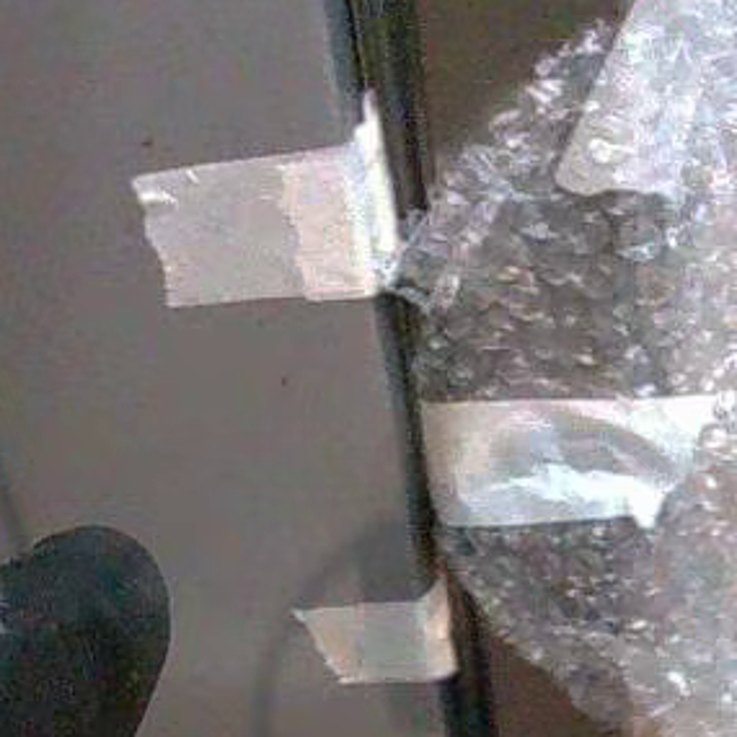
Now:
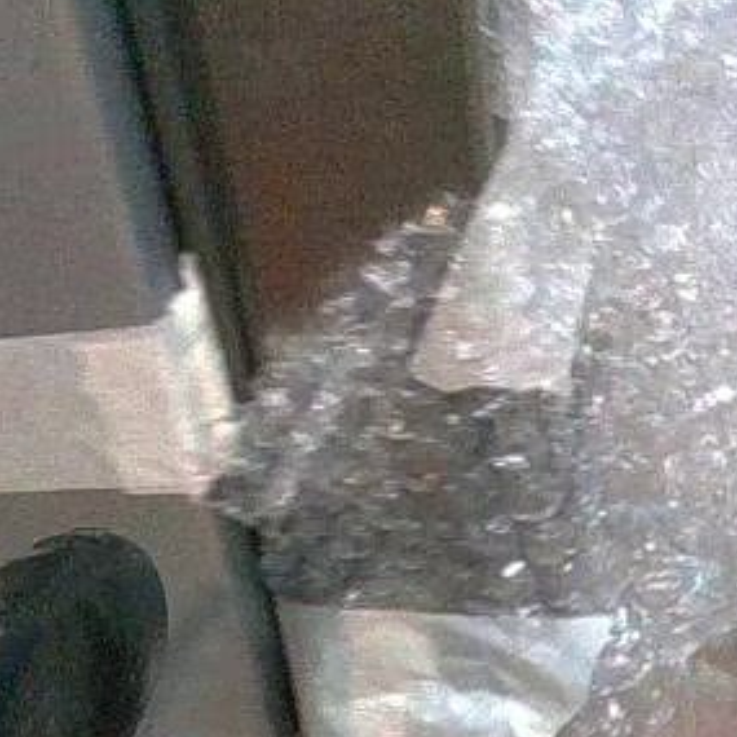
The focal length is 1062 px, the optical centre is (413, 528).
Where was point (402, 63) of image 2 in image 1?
out of view
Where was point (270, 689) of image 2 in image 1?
[413, 483]
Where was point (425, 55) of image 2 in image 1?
out of view
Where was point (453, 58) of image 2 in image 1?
out of view
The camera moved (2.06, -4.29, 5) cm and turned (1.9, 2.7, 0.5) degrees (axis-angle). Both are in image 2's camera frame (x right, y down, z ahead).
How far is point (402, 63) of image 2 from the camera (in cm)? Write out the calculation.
In image 1: out of view, so can't triangulate
Depth by eye: about 16.3 cm
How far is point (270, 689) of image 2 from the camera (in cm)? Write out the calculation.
In image 1: (413, 483)
Lens distortion: small
Corrected for the turn = (413, 483) rotated by (-1.9, -2.7, -0.5) degrees = (363, 518)
Parallax in y = 518 - 689 = -171 px
Pixels from centre = 518 - 528 = -10 px
Depth = (focal length * move down - pixels from centre * move ahead) / parallax = (1062 * (-4.29) - (-10) * 5) / (-171) = (-4555.98 - (-50)) / (-171) = -4505.98 / (-171) = 26.4 cm
